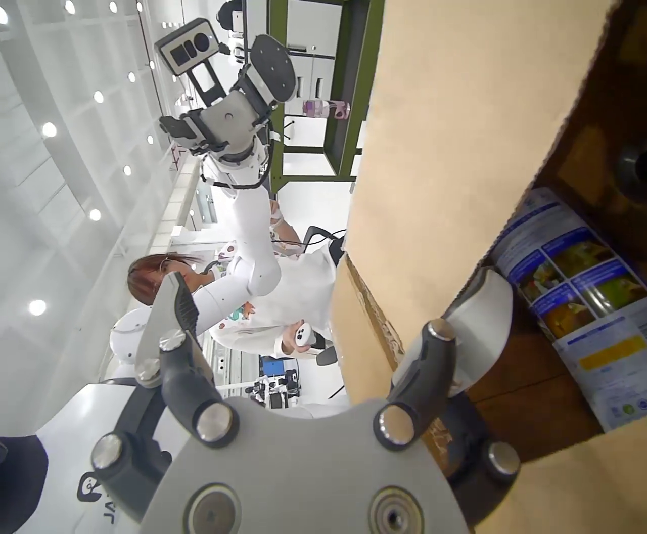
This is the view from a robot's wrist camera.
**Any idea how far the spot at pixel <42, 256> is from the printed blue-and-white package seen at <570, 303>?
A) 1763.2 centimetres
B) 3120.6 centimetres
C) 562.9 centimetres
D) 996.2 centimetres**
C)

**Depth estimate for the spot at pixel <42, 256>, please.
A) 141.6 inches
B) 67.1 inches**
A)

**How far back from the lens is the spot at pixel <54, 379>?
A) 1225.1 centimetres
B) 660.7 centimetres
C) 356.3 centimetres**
C)

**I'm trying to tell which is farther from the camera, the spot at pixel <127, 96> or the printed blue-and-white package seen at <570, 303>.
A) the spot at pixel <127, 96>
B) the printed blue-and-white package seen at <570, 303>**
A)

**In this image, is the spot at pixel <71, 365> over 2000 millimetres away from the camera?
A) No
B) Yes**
B)

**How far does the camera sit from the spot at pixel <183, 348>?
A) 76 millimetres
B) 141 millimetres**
A)

